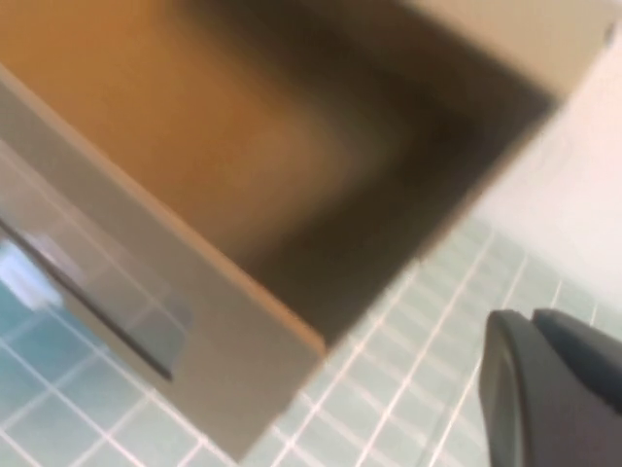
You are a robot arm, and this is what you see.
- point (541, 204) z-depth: 65.2 cm
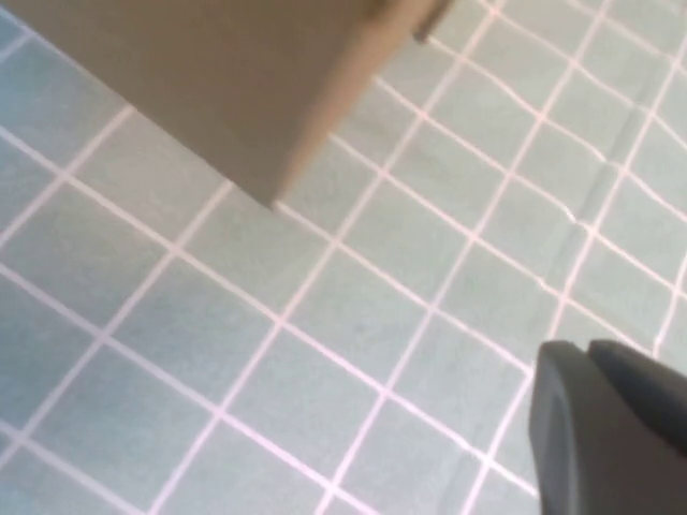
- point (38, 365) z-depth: 22.0 cm
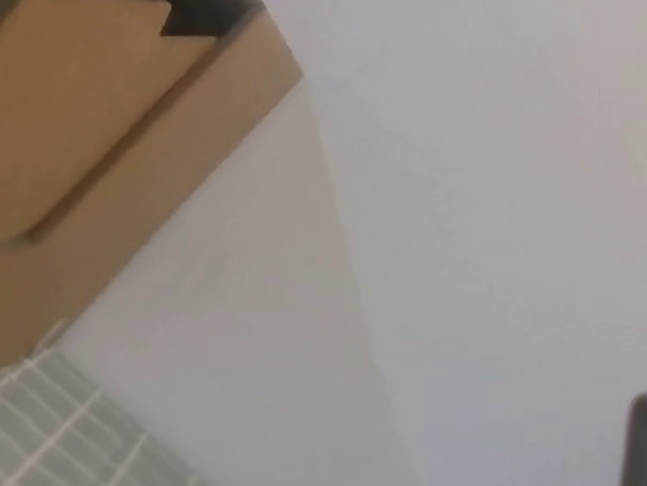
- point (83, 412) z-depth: 72.1 cm
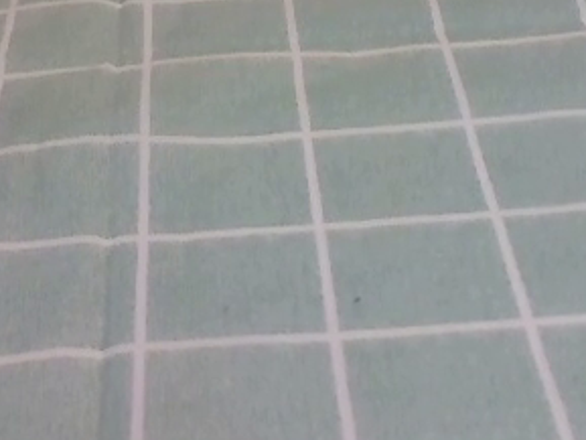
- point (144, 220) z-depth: 33.5 cm
